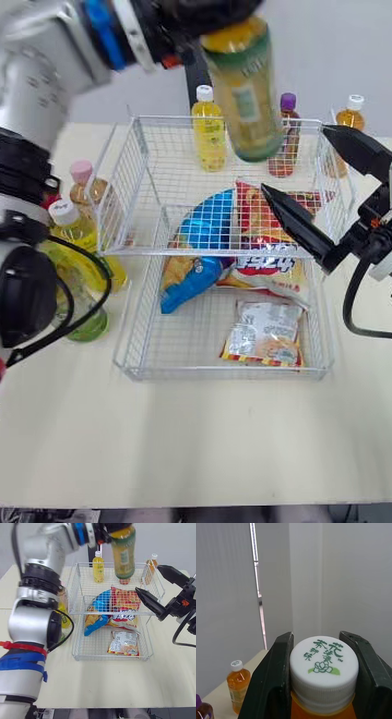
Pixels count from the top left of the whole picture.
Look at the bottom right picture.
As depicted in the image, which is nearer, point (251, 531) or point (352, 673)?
point (352, 673)

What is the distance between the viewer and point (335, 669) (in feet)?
0.212

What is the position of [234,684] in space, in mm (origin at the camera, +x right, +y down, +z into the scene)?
(-140, 151, 386)

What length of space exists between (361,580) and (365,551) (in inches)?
5.28

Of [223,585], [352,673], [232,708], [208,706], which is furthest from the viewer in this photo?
[223,585]

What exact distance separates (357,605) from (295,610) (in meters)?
0.322

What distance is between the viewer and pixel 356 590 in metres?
0.789

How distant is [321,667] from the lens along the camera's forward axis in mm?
66

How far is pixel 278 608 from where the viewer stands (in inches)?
32.28

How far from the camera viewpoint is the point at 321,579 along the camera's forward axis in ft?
2.904

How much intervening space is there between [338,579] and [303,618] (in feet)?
0.891

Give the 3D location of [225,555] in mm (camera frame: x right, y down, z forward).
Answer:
(-269, -255, 639)

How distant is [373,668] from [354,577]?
2.641 feet

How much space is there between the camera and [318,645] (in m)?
0.078

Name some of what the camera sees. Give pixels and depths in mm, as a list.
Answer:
- bottle (324, 664): 67 mm

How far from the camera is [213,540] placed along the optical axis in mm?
594

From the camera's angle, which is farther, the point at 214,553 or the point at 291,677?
the point at 214,553

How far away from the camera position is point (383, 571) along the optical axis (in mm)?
738
